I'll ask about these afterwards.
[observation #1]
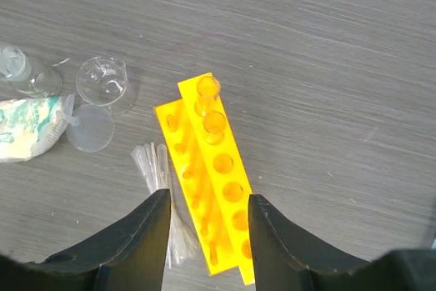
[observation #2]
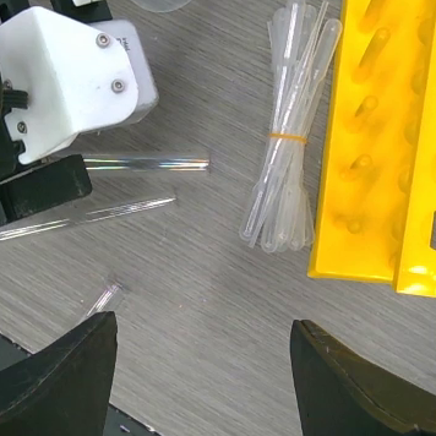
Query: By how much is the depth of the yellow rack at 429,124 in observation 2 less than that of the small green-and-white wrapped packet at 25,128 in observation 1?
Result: 165 millimetres
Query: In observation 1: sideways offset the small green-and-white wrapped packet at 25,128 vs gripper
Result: 231 millimetres to the left
